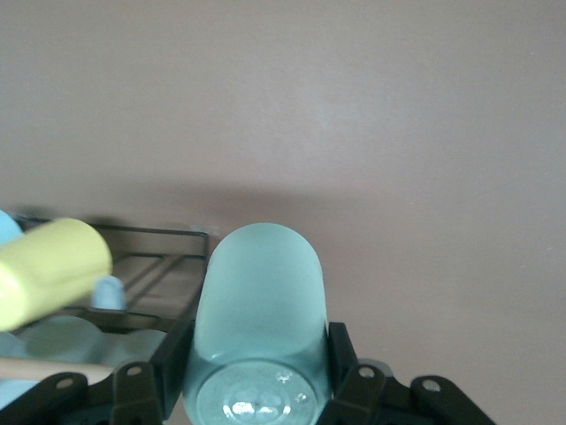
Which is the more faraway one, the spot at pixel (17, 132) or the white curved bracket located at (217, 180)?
There isn't a white curved bracket in this view.

Give me the range from the camera to the spot at pixel (155, 135).
37.2 cm.

Locate a mint tumbler with one point.
(258, 320)

Are the camera and the spot at pixel (359, 108) less than 25 cm apart? Answer yes or no.
No.

